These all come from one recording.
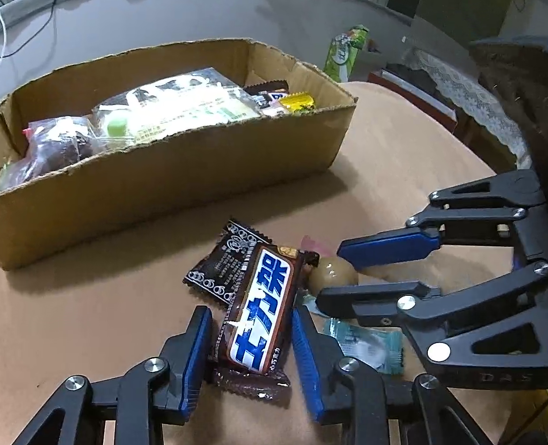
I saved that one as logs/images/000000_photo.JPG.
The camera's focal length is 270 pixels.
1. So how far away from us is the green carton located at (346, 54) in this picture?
74.4 cm
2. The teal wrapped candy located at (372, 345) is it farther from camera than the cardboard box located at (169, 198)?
nope
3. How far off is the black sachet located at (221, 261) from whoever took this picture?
13.2 cm
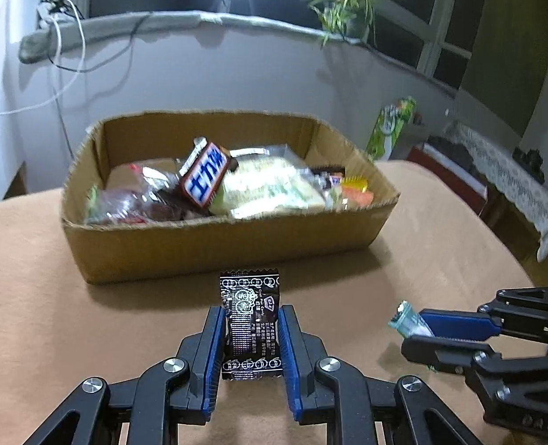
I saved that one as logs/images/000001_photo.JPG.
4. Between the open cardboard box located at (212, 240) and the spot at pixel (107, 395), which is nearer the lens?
the spot at pixel (107, 395)
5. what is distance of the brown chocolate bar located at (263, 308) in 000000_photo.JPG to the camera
10.9 cm
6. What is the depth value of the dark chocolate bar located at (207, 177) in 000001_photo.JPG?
16.5 cm
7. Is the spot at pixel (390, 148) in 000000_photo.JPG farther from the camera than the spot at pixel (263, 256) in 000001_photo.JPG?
yep
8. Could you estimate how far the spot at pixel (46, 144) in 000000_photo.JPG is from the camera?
9.8 cm
